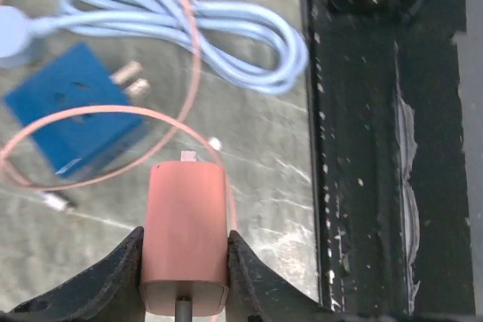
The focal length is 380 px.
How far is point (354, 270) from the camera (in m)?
0.29
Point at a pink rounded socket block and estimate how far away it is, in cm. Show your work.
Location: (184, 252)
Endpoints: (184, 161), (184, 297)
Span in the image = 297 - 161 = 136 px
True span ≈ 4.3 cm
Depth = focal length * true span / span in the image = 380 * 4.3 / 136 = 12.0 cm
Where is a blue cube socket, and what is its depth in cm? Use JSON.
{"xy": [80, 143], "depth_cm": 21.8}
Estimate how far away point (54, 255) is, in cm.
27.5
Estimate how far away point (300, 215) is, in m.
0.29
